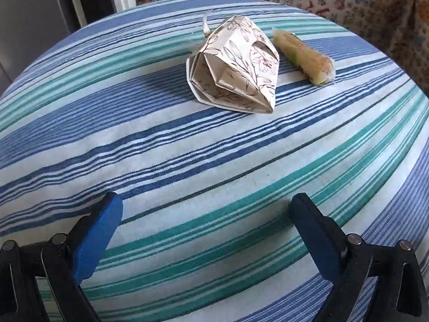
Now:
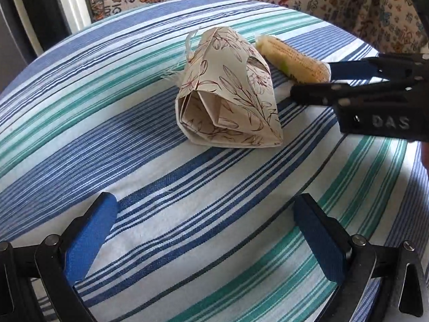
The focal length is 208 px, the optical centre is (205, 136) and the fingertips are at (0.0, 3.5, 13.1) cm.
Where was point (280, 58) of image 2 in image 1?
[291, 51]
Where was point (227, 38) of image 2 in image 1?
[241, 24]
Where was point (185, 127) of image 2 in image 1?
[193, 86]
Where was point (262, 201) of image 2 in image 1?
[245, 156]
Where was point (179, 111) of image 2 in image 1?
[190, 70]
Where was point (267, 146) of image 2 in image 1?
[260, 113]
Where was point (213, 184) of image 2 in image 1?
[207, 133]
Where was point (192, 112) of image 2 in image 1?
[200, 74]
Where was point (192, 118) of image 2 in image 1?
[200, 80]
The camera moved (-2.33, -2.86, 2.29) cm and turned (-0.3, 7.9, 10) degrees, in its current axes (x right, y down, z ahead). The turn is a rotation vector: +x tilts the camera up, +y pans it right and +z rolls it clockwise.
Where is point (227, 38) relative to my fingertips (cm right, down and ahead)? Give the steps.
Same point in image 1: (241, 24)
Lens distortion: large, but it has little effect on this depth
Corrected for the turn = (241, 24) rotated by (0.3, -7.9, -10) degrees = (192, 21)
Parallax in x = 192 - 227 = -35 px
Pixels from centre = 192 - 205 = -13 px
Depth = (focal length * move right - pixels from centre * move ahead) / parallax = (208 * (-2.33) - (-13) * 2.29) / (-35) = (-484.64 - (-29.77)) / (-35) = -454.87 / (-35) = 13.0 cm
Right of the camera ~ 1.5 cm
Down from the camera ~ -6.6 cm
From the fingertips = (right, down, depth) - fingertips = (1.5, -6.6, 13.0) - (0.0, 3.5, 13.1) = (1.5, -10.1, -0.1) cm
Between the fingers? no
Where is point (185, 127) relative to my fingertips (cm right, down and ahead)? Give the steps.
Same point in image 1: (193, 86)
Lens distortion: small
Corrected for the turn = (193, 86) rotated by (0.3, -7.9, -10) degrees = (155, 89)
Parallax in y = 89 - 127 = -38 px
Pixels from centre = 89 - 136 = -47 px
Depth = (focal length * move down - pixels from centre * move ahead) / parallax = (208 * (-2.86) - (-47) * 2.29) / (-38) = (-594.88 - (-107.63)) / (-38) = -487.25 / (-38) = 12.8 cm
Right of the camera = (x - centre x) * depth / focal length = (185 - 205) * 12.8 / 208 = -1.2 cm
Down from the camera = (y - centre y) * depth / focal length = (127 - 136) * 12.8 / 208 = -0.6 cm
From the fingertips = (right, down, depth) - fingertips = (-1.2, -0.6, 12.8) - (0.0, 3.5, 13.1) = (-1.2, -4.1, -0.3) cm
Between the fingers? no
